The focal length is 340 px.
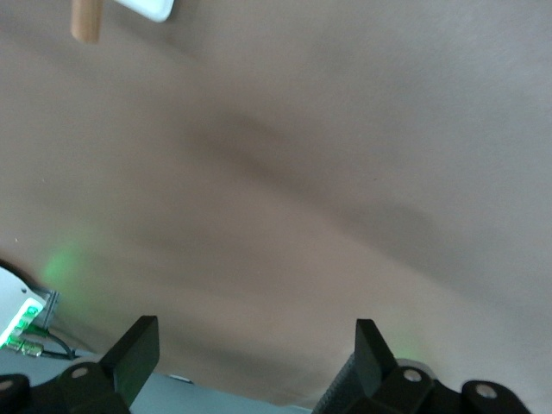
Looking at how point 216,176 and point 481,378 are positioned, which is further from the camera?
point 481,378

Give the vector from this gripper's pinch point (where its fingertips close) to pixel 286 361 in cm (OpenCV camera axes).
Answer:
(2.7, 25.2, 52.8)

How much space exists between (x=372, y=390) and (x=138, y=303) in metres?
0.522

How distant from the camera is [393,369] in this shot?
11.3 centimetres

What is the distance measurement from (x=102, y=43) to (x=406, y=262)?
44.6 centimetres

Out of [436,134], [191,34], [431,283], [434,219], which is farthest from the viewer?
[431,283]

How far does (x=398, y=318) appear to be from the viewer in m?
0.576

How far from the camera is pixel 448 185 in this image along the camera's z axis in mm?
388

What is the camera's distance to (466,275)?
49.5 cm

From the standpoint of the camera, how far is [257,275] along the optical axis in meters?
0.503

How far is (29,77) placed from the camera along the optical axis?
0.314 m

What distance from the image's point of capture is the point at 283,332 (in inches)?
24.10

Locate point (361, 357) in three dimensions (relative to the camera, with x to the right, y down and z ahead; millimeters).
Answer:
(35, 62, 141)

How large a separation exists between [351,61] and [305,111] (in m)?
0.062

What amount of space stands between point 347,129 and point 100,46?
243mm

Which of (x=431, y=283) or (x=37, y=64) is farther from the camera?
(x=431, y=283)

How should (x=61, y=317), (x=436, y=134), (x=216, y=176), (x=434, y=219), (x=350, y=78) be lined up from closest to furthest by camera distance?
(x=350, y=78) < (x=436, y=134) < (x=216, y=176) < (x=434, y=219) < (x=61, y=317)

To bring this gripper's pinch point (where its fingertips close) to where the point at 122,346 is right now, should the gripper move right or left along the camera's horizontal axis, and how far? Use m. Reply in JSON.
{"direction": "left", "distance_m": 0.048}

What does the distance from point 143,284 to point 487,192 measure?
0.499m

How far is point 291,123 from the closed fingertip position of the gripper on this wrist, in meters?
0.233

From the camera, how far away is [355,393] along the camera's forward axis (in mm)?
346

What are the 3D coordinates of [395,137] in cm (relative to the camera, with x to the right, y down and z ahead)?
(12.2, -7.6, 34.8)

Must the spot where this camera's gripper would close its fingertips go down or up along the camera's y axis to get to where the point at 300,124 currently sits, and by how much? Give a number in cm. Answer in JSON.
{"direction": "up", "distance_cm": 15.0}

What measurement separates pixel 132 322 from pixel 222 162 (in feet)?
1.308

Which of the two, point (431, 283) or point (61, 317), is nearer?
point (431, 283)

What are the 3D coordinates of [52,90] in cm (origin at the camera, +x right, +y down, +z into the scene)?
(-22.0, -11.7, 32.2)

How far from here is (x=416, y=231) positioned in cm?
43.7
